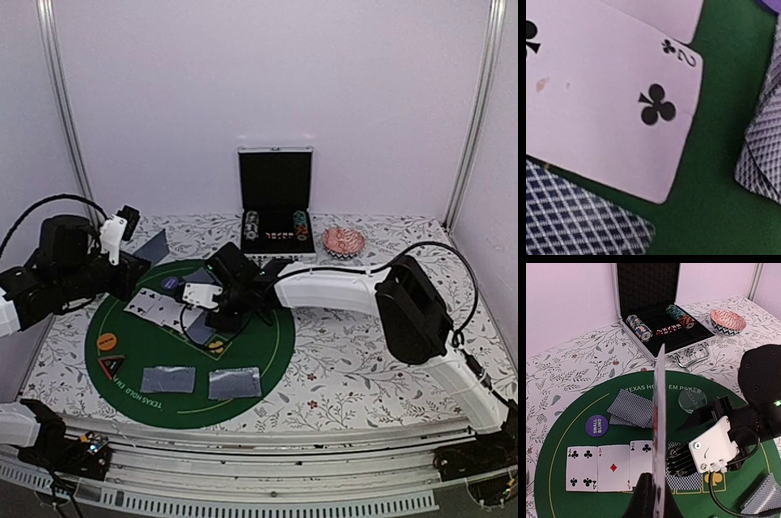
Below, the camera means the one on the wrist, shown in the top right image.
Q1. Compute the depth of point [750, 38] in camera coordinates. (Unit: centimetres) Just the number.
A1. 16.0

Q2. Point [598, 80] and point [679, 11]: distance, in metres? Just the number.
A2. 0.047

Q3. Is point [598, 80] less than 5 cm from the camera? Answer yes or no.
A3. No

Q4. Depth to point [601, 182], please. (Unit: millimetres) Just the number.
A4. 116

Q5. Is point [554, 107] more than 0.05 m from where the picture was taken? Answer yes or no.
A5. Yes

